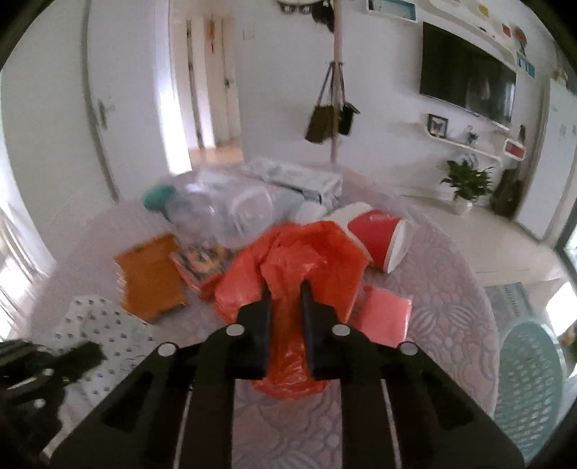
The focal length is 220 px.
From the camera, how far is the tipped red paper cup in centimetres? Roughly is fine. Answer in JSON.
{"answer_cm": 17}
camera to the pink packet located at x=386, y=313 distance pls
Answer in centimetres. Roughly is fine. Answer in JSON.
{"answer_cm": 13}
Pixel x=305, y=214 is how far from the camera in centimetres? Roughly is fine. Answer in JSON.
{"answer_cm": 20}
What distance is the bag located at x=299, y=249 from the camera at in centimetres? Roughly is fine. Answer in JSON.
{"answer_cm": 13}
